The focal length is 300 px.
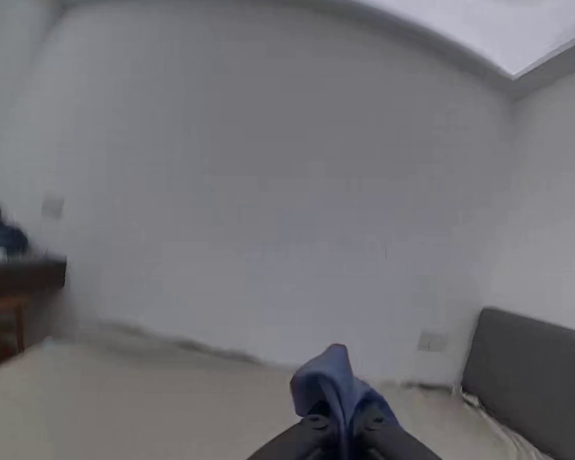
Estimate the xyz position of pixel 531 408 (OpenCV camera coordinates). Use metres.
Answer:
(0.972, 0.706, 0.755)

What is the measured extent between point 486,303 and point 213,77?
1923 mm

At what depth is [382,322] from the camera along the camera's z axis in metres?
1.351

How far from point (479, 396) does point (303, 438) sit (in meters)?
1.592

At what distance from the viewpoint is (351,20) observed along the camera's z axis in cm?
146.0

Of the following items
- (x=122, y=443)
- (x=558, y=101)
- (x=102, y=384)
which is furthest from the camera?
(x=558, y=101)

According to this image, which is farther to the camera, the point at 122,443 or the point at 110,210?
the point at 110,210

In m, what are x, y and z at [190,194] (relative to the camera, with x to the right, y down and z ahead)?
(-0.462, -0.175, 1.384)

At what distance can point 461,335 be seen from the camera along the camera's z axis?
1345 mm

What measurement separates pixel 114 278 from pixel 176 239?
1.298ft

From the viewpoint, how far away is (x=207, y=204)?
1.382 m

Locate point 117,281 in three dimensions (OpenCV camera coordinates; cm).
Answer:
(-86.4, 22.1, 134.8)

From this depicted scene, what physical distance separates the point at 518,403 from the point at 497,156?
4.455 feet

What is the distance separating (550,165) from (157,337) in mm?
2191

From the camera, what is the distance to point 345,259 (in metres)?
1.372

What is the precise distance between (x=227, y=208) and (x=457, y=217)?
1.165 meters

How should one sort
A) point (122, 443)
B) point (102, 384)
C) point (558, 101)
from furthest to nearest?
point (558, 101)
point (102, 384)
point (122, 443)

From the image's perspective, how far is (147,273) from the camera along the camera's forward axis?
4.440 ft

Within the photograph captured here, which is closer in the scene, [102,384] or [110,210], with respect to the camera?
[102,384]

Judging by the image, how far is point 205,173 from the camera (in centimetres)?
139.3

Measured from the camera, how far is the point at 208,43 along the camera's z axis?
144.1 cm

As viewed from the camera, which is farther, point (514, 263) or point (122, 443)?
point (514, 263)

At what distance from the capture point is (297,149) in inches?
55.40
